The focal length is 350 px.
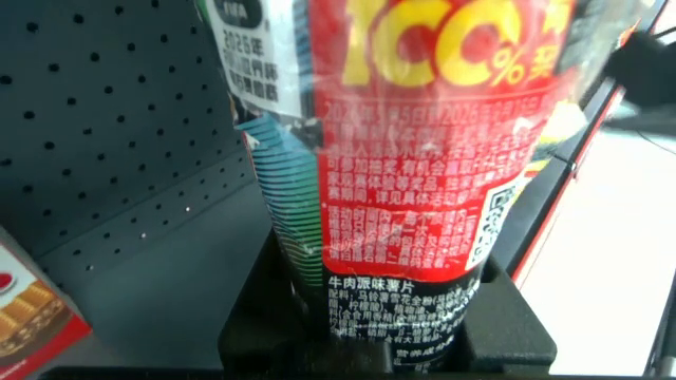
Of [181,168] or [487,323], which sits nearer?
[487,323]

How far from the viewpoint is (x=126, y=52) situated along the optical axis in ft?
0.809

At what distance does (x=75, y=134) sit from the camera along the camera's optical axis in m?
0.248

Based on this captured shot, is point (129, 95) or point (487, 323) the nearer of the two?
point (487, 323)

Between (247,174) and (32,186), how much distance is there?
0.646 ft

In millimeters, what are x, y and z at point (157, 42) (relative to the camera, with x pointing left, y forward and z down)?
(135, 260, -116)

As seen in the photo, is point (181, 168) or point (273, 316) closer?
point (273, 316)

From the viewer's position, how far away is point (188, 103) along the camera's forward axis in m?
0.306

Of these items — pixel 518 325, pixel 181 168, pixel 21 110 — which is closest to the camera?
pixel 518 325

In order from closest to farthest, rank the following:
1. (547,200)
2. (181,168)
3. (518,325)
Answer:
(518,325) → (181,168) → (547,200)

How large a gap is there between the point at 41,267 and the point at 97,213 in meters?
0.056

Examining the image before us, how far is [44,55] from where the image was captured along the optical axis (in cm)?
21.3

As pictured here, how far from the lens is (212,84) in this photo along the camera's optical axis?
315 millimetres

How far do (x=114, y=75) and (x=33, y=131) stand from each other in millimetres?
64

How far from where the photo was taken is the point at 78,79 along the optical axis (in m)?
0.233

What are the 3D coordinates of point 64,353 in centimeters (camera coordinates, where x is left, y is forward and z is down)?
(20.8, 26.2, 12.2)

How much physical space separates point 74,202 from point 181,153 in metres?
0.093

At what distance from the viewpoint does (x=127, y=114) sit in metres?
0.269

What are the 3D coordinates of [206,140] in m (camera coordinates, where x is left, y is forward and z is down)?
(0.128, 0.340, -0.053)

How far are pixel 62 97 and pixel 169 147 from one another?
9.0cm

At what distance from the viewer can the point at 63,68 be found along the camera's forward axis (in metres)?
0.223

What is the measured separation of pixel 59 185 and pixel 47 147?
0.031m

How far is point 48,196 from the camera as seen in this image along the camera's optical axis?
25.2 centimetres
